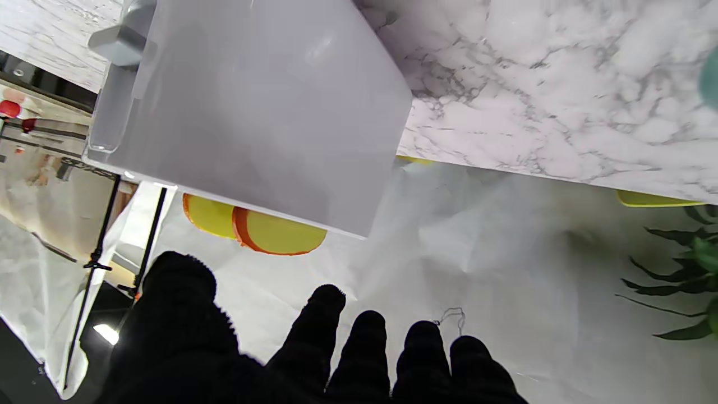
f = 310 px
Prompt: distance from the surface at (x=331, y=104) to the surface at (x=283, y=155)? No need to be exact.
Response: Somewhere around 2 in.

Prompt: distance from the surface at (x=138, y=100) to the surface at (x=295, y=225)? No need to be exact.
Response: Somewhere around 5 in.

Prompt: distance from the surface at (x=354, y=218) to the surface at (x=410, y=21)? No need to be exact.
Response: Somewhere around 6 in.

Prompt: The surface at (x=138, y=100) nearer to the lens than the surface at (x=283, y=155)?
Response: yes

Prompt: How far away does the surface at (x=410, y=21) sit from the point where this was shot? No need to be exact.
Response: Estimated at 9 in.

